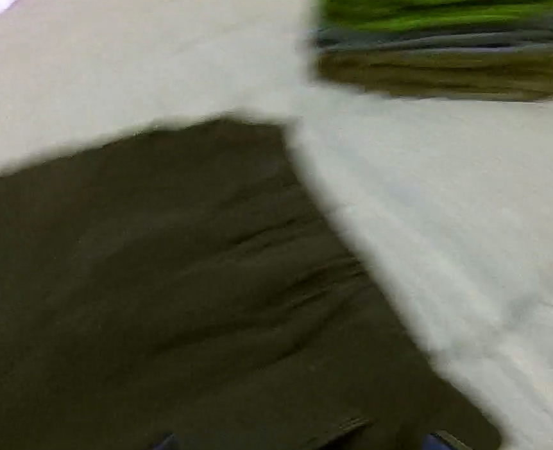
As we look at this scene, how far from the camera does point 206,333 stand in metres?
0.27

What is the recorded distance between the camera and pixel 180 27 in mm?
703

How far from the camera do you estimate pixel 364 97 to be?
518mm

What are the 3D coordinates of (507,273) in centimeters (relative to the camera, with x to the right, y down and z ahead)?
(16.3, 2.9, 31.2)

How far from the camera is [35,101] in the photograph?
1.962ft

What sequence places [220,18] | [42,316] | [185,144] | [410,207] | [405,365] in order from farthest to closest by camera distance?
[220,18] → [185,144] → [410,207] → [42,316] → [405,365]

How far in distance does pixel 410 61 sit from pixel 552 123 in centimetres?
16.9

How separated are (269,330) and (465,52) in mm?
391

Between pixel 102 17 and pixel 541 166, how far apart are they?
78.1 centimetres

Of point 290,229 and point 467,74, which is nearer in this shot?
point 290,229

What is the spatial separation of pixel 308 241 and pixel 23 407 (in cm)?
21.5

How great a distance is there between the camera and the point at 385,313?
0.905 ft

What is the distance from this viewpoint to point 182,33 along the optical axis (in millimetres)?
687

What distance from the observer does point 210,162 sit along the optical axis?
0.42 m

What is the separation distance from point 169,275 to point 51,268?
10.4 cm

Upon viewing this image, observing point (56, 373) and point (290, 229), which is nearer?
point (56, 373)

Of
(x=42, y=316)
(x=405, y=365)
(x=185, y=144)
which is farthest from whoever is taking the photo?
(x=185, y=144)

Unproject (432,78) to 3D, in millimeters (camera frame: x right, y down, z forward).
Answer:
(172, -173, 511)

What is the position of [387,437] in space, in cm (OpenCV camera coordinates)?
(5.5, 10.3, 21.5)

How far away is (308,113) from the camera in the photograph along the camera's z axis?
500mm

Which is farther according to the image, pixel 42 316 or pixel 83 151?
pixel 83 151

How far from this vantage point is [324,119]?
19.34 inches

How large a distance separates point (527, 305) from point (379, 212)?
0.13 meters
